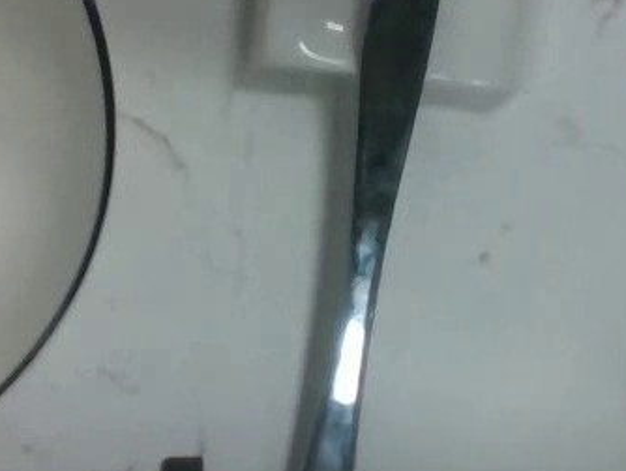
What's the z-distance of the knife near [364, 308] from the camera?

about 30 centimetres

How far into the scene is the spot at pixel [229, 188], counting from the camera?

about 29 centimetres

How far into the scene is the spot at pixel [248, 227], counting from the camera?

about 30 centimetres

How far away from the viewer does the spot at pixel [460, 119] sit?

about 30 centimetres

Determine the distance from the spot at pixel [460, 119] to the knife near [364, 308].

about 6 centimetres

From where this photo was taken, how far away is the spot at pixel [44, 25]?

about 28 centimetres

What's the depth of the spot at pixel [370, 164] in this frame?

about 29 centimetres

